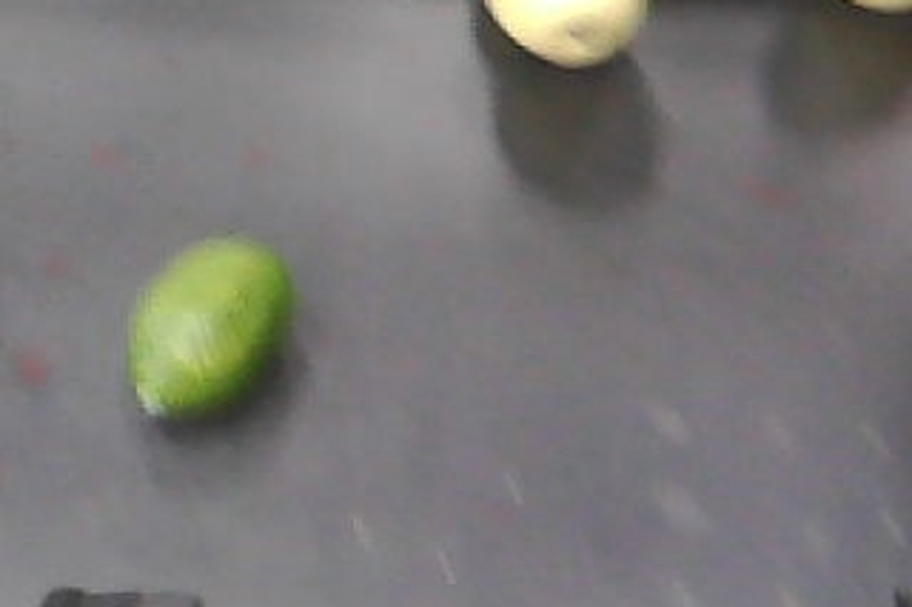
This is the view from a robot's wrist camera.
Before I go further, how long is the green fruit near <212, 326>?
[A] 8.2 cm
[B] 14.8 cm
[A]
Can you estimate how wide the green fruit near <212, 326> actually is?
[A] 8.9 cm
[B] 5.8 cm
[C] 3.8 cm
[B]
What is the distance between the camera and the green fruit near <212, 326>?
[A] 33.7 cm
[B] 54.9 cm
[B]
